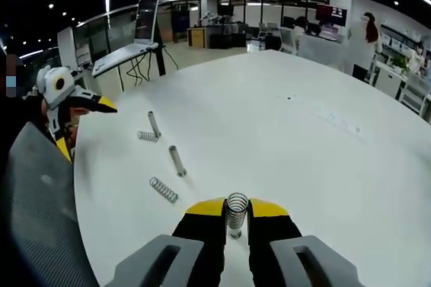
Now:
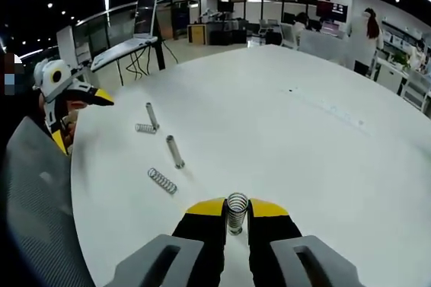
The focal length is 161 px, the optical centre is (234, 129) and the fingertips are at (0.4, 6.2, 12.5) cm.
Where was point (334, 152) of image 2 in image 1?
[331, 160]
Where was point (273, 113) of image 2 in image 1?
[272, 120]
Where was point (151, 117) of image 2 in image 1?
[153, 125]
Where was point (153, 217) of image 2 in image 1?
[154, 224]
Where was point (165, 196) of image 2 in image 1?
[166, 204]
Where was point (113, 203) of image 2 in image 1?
[116, 210]
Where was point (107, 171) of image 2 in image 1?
[110, 178]
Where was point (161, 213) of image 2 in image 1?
[162, 220]
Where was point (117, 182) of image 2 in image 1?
[120, 189]
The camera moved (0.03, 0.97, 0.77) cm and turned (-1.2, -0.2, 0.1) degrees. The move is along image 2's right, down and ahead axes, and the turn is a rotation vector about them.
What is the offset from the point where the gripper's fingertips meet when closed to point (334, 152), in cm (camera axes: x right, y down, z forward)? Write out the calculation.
Same point in image 1: (331, 160)
Lens distortion: too large to triangulate
Estimated depth ~ 25.3 cm
Right of the camera ~ 18.5 cm
Down from the camera ~ 4.3 cm
Offset = (right, down, depth) - fingertips = (18.5, 4.3, 25.3) - (0.4, 6.2, 12.5) = (18.1, -1.9, 12.8) cm
Between the fingers? no
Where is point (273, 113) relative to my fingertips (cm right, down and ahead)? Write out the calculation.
Same point in image 1: (272, 120)
Lens distortion: small
Corrected for the turn = (272, 120) rotated by (1.2, 0.2, -0.1) degrees = (273, 117)
Shift in y = 117 - 113 = 4 px, too small to triangulate
Estimated depth ~ 34.7 cm
Right of the camera ~ 8.7 cm
Down from the camera ~ -3.6 cm
Offset = (right, down, depth) - fingertips = (8.7, -3.6, 34.7) - (0.4, 6.2, 12.5) = (8.3, -9.8, 22.2) cm
Between the fingers? no
